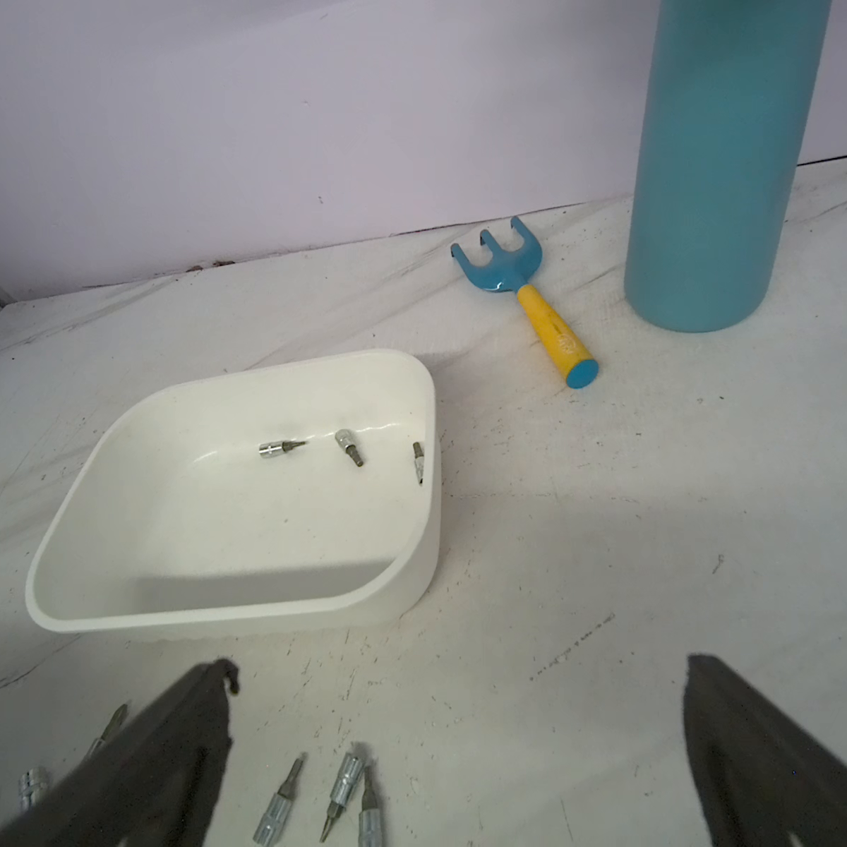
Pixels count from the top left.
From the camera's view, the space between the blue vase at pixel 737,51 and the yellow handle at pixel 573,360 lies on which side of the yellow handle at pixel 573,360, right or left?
Right.

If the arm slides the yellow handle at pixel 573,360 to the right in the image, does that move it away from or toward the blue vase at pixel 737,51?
Toward.

